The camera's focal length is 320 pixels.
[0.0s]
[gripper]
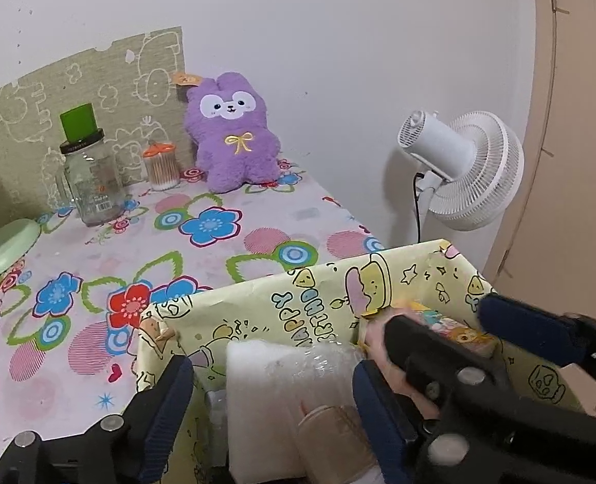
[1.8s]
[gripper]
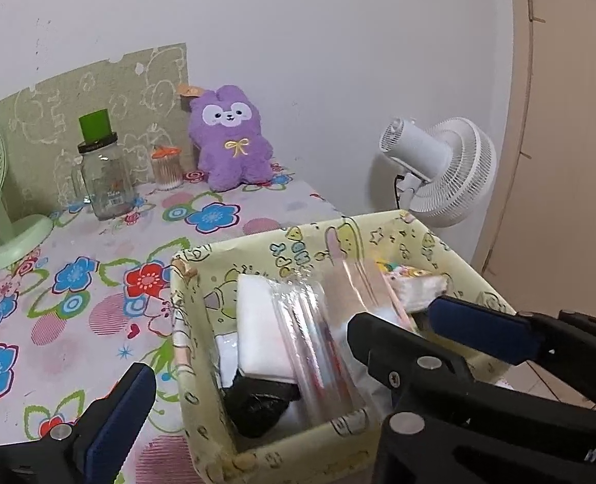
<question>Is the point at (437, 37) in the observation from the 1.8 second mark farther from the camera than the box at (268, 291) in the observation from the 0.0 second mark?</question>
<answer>Yes</answer>
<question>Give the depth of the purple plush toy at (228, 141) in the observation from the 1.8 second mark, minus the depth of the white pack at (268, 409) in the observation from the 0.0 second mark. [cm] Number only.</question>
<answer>40</answer>
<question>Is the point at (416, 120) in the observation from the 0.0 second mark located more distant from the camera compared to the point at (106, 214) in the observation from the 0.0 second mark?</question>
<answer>Yes</answer>
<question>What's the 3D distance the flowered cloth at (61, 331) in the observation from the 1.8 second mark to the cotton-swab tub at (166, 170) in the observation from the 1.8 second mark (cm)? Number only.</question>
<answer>36</answer>
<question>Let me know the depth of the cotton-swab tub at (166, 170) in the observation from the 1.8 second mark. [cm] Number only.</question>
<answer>54</answer>
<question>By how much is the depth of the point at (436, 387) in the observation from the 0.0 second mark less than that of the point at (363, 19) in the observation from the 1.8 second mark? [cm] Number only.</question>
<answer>54</answer>
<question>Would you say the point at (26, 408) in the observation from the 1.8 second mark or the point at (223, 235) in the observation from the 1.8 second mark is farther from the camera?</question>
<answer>point at (223, 235) in the observation from the 1.8 second mark</answer>
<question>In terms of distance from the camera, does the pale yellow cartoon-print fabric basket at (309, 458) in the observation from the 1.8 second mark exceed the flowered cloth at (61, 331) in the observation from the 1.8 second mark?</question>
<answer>No</answer>
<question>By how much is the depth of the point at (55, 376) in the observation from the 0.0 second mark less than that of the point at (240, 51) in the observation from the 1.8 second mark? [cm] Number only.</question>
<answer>35</answer>
